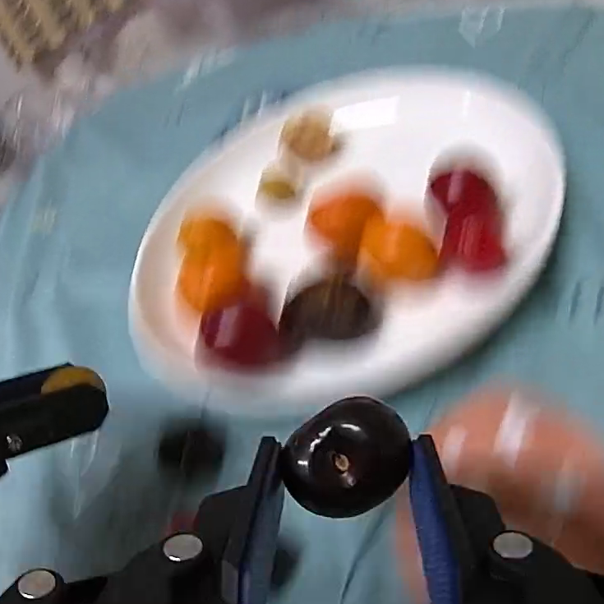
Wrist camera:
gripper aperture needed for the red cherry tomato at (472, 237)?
My estimate is 2.7 centimeters.
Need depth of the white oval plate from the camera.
The camera is 32.5 centimeters from the white oval plate.
